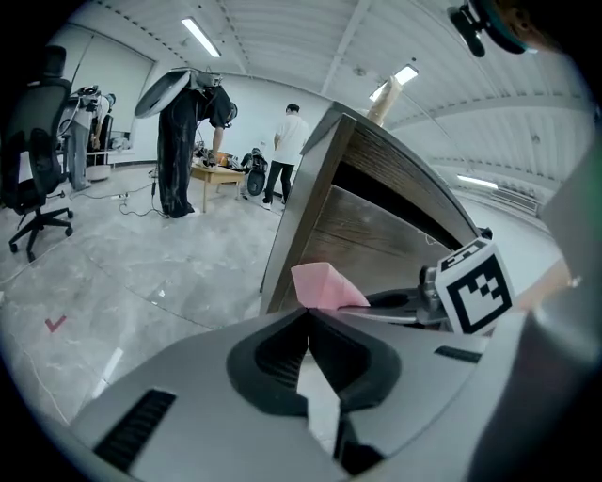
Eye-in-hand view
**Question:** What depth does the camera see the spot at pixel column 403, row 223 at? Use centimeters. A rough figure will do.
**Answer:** approx. 20 centimeters

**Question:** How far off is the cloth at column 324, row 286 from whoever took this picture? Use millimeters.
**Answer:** approx. 183 millimeters

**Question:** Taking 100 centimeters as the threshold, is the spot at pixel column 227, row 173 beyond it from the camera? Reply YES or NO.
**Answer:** YES

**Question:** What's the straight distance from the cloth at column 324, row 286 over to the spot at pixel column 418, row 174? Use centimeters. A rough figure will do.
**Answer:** approx. 21 centimeters

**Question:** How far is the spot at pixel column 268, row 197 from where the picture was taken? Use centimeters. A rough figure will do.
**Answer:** approx. 228 centimeters

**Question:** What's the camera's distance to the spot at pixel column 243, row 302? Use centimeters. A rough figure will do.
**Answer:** approx. 68 centimeters

